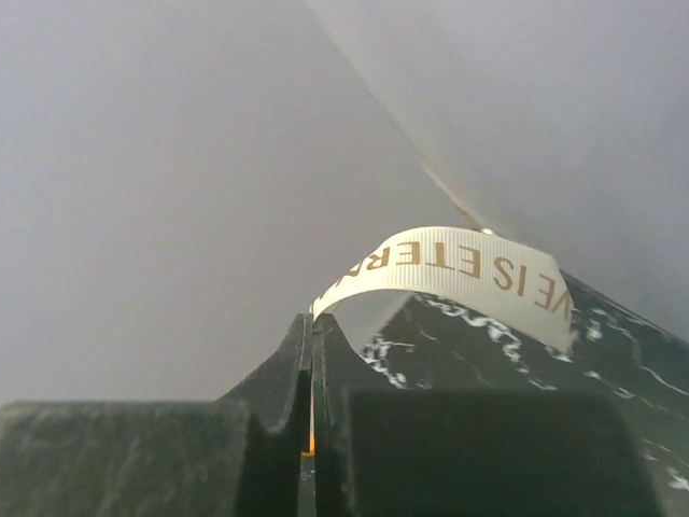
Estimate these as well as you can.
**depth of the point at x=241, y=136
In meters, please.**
0.480

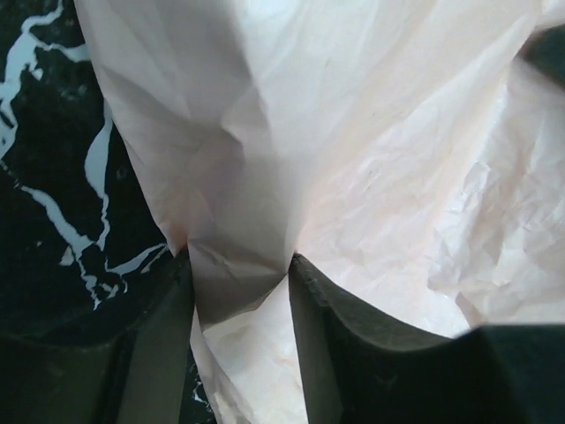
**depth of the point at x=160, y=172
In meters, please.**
0.117

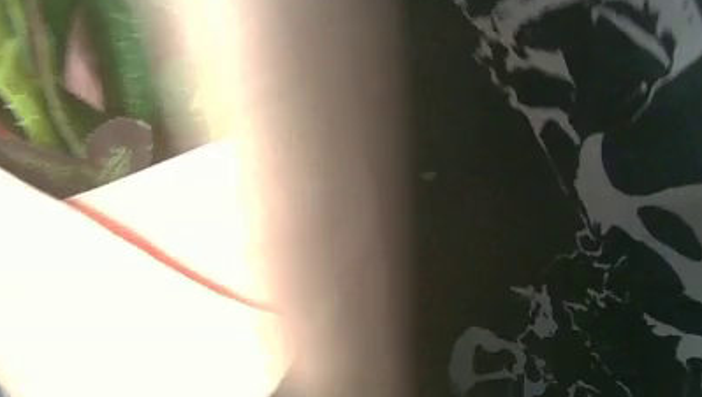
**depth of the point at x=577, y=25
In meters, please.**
0.101

